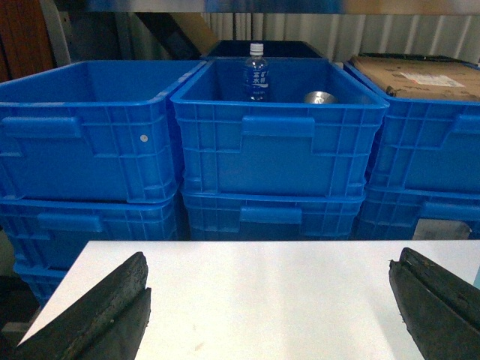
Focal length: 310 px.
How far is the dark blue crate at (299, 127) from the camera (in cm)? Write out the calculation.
Real span ≈ 29.0 cm
Opposite edges: (181, 127), (378, 127)
Apparent span = 378 - 181 = 197 px
Distance from the camera = focal length · real span / apparent span = 310 · 29.0 / 197 = 45.6 cm
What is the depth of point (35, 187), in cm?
47.2
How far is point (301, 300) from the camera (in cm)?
39.2
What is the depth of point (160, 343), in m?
0.34
